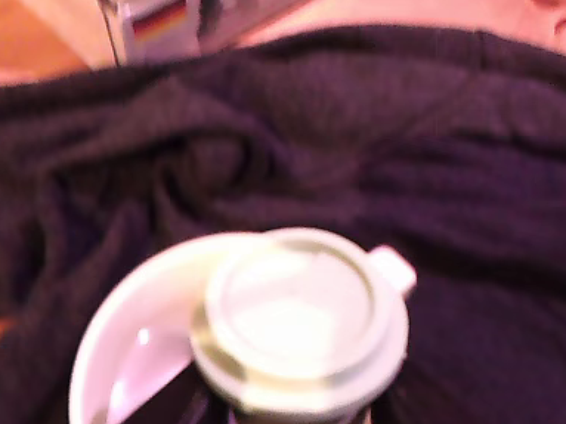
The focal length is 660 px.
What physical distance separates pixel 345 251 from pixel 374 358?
0.70 inches

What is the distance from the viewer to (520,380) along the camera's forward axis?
0.251 m

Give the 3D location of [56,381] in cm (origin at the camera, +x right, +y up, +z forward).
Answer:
(-7.5, -5.6, 22.0)

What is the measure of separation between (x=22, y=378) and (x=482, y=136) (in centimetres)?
20.0

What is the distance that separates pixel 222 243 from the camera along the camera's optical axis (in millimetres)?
180

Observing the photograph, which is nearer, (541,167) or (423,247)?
(423,247)

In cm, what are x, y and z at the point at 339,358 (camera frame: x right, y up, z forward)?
(0.7, -2.0, 8.9)

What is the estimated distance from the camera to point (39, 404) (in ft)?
0.710

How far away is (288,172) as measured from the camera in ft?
0.860

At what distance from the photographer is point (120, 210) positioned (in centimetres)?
24.6

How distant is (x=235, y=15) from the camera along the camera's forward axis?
307mm

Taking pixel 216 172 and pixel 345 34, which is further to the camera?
pixel 345 34

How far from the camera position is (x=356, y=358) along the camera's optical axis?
0.290 feet

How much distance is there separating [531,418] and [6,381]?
181 mm

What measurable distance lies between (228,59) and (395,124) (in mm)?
72

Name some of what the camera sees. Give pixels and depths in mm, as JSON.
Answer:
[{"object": "open mug", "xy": [124, 355], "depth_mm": 164}, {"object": "cream capsule", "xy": [297, 327], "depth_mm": 93}]

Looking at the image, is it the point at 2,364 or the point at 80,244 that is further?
the point at 80,244

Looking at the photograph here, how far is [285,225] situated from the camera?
259mm
